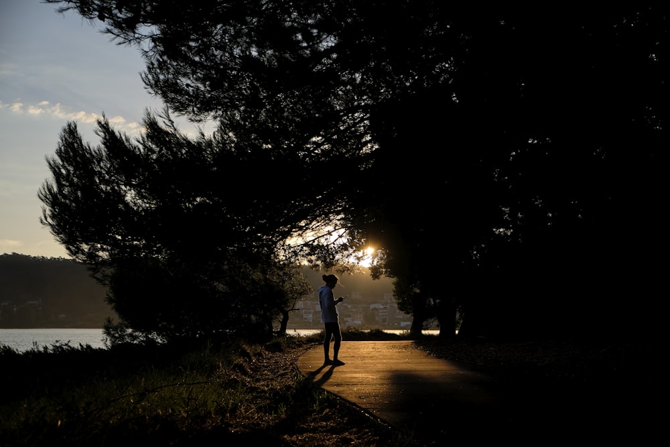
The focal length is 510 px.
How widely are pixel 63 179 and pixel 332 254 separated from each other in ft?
21.8

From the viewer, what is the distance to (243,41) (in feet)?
26.5

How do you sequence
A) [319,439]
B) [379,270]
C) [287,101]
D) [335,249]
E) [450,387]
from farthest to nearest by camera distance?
[379,270]
[335,249]
[287,101]
[450,387]
[319,439]

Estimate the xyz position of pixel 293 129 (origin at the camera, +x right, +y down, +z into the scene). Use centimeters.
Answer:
(-67, -154, 824)

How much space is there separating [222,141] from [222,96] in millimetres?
771

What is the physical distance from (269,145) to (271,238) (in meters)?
1.80

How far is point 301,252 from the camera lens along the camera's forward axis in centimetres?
1219

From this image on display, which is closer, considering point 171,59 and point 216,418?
point 216,418

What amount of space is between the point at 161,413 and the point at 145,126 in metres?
6.57

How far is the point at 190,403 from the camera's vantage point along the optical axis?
464 centimetres

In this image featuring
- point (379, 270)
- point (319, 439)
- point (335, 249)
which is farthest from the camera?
point (379, 270)

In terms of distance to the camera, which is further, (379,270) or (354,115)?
(379,270)

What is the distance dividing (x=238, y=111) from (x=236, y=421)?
18.1ft

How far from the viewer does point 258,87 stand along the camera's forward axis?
8102mm

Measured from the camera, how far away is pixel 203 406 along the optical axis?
15.3ft

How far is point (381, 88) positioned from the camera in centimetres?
819

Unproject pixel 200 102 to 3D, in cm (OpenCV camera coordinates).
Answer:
(-238, -213, 895)

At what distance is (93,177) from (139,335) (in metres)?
21.9

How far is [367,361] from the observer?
30.7 ft

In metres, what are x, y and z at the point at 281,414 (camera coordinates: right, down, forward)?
(-0.54, 1.92, 5.09)

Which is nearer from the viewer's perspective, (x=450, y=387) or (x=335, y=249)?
(x=450, y=387)

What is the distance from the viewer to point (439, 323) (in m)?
26.4

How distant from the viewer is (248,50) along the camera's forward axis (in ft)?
26.4
